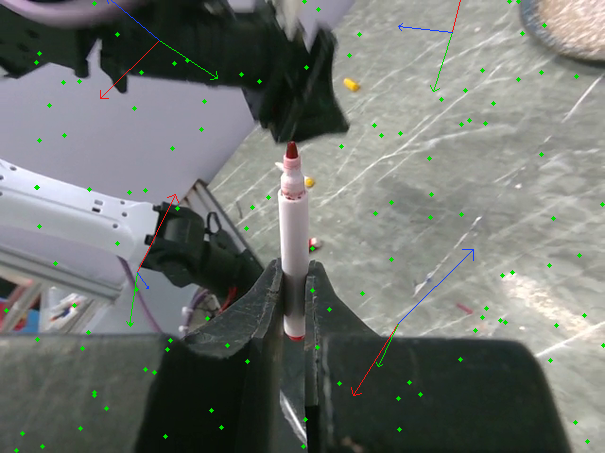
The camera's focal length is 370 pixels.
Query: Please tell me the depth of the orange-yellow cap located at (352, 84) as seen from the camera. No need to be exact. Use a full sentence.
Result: In camera coordinates, the orange-yellow cap located at (352, 84) has a depth of 59cm.
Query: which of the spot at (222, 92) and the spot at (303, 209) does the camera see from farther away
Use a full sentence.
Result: Of the two, the spot at (222, 92) and the spot at (303, 209), the farther is the spot at (222, 92).
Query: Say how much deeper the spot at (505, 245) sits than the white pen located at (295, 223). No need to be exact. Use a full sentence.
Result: The depth offset of the spot at (505, 245) relative to the white pen located at (295, 223) is 23cm.
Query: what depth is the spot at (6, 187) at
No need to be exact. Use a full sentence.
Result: The spot at (6, 187) has a depth from the camera of 37cm.
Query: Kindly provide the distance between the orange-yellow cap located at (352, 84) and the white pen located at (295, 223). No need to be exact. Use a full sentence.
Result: The real-world distance between the orange-yellow cap located at (352, 84) and the white pen located at (295, 223) is approximately 53cm.
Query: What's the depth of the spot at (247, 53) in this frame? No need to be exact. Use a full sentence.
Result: In camera coordinates, the spot at (247, 53) has a depth of 27cm.
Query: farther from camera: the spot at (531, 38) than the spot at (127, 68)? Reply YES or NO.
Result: YES
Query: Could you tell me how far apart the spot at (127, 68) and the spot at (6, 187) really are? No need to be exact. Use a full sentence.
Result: The vector from the spot at (127, 68) to the spot at (6, 187) has a length of 23cm.
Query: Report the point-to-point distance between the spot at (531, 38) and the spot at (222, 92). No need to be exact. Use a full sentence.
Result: The real-world distance between the spot at (531, 38) and the spot at (222, 92) is approximately 51cm.
